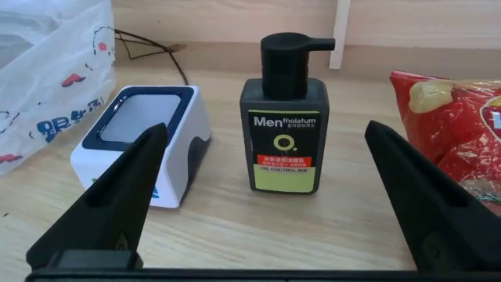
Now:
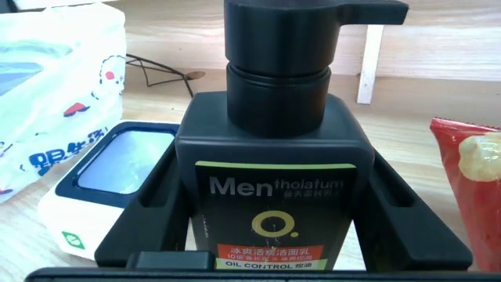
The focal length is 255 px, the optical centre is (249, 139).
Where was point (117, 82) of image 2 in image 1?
[109, 53]
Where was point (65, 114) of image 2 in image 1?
[63, 85]
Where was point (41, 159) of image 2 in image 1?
[47, 126]
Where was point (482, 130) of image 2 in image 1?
[426, 78]
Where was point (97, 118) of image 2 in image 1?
[93, 88]
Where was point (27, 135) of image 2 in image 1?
[31, 104]
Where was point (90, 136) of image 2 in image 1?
[89, 105]
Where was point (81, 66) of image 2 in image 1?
[74, 37]
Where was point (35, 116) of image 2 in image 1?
[36, 85]
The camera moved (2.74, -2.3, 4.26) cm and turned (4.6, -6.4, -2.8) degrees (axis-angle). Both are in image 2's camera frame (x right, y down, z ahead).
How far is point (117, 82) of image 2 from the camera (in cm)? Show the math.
In image 1: (109, 53)
Lens distortion: small
With the camera's turn undone = (109, 53) rotated by (-4.6, 6.4, 2.8) degrees = (150, 73)
Disparity in x = 150 − 117 = 33 px
Pixels from centre = 150 − 249 = -99 px
Depth = (focal length × move right − pixels from centre × move ahead) ÷ disparity = (255 × 2.74 − (-99) × 4.26) ÷ 33 = (698.7 − (-421.74)) ÷ 33 = 1120.44 ÷ 33 = 34.0 cm
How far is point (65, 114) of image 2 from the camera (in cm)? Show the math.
In image 1: (63, 85)
Lens distortion: small
With the camera's turn undone = (63, 85) rotated by (-4.6, 6.4, 2.8) degrees = (108, 101)
Disparity in x = 108 − 65 = 43 px
Pixels from centre = 108 − 249 = -141 px
Depth = (focal length × move right − pixels from centre × move ahead) ÷ disparity = (255 × 2.74 − (-141) × 4.26) ÷ 43 = (698.7 − (-600.66)) ÷ 43 = 1299.36 ÷ 43 = 30.2 cm
